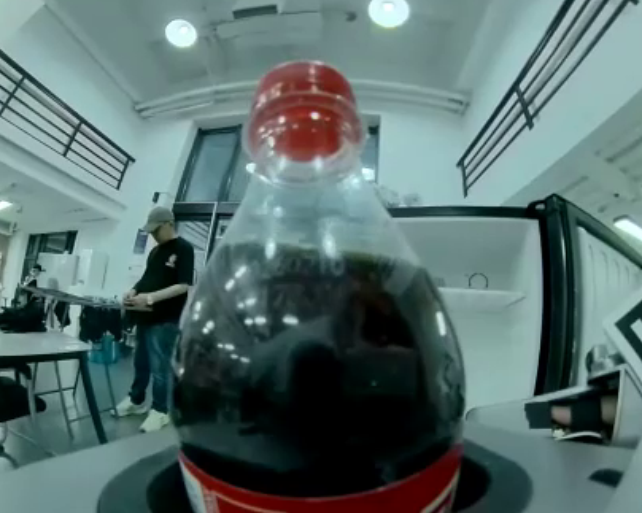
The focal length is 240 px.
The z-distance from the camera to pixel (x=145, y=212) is 3761 millimeters.
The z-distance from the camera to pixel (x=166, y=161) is 4042 millimeters.
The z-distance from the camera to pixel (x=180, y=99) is 4033 millimeters.
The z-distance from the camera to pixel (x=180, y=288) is 1528 millimeters.
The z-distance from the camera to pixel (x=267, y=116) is 118 millimeters.
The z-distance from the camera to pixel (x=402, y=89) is 3728 millimeters.
